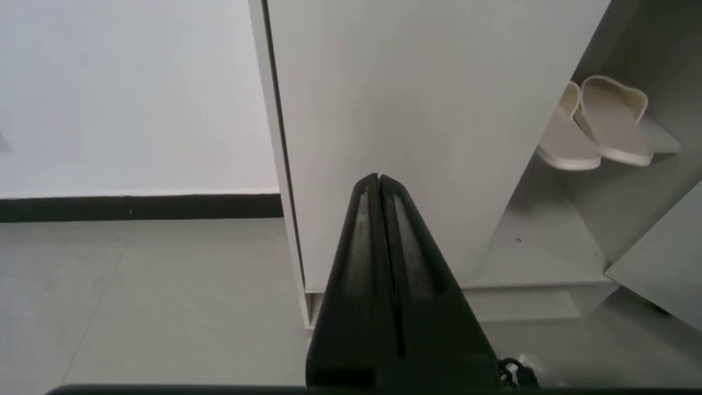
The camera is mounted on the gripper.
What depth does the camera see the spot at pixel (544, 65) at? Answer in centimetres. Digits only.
27.3

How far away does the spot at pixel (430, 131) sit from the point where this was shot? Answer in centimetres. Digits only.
30.9

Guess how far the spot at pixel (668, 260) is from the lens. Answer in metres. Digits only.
0.461

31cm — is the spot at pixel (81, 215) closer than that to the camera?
No

